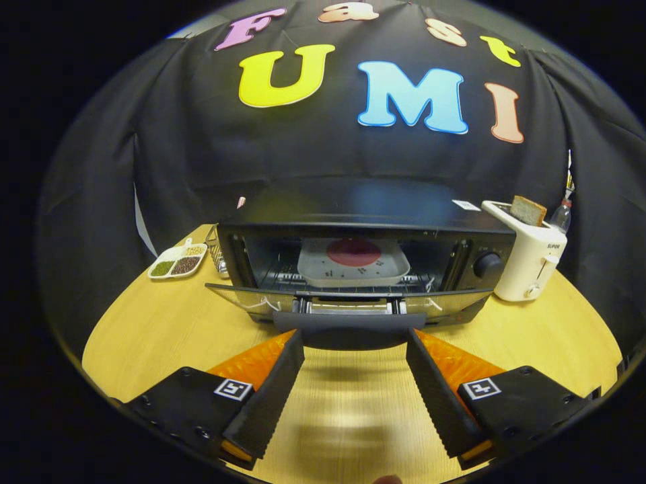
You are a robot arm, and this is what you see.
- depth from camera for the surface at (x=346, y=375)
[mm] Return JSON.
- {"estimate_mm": 198}
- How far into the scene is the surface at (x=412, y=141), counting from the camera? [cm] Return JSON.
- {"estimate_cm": 58.0}
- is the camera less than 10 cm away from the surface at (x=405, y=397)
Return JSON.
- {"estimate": false}
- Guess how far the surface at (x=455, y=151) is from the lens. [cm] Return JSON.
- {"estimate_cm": 57.2}
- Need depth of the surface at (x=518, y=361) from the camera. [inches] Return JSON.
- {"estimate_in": 5.9}
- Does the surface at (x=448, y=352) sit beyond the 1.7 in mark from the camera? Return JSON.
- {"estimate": true}
